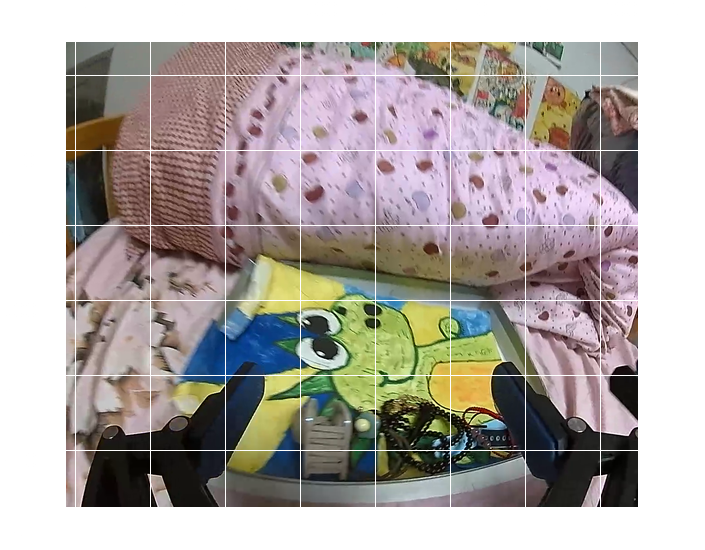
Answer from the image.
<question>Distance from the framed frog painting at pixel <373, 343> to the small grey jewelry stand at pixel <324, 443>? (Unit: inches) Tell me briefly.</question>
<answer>About 6.1 inches.</answer>
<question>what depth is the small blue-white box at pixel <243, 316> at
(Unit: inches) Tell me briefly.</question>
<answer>About 11.2 inches.</answer>
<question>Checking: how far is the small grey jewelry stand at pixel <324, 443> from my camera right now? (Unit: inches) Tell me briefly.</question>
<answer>Maybe 6.4 inches.</answer>
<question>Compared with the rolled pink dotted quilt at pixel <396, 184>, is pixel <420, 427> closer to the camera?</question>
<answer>yep</answer>
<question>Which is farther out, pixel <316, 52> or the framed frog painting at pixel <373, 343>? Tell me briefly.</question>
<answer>That would be pixel <316, 52>.</answer>
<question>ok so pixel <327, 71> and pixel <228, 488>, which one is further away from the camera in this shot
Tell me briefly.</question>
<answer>Looks like pixel <327, 71>.</answer>
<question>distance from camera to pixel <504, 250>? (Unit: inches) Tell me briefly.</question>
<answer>11.0 inches or so.</answer>
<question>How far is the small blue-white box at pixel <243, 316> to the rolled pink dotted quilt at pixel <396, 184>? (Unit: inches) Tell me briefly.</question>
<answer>They're about 8.4 inches apart.</answer>
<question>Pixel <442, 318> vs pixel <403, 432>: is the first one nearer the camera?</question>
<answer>nope</answer>
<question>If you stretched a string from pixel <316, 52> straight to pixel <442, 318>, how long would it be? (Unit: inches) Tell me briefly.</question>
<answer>About 18.9 inches, straight-line.</answer>
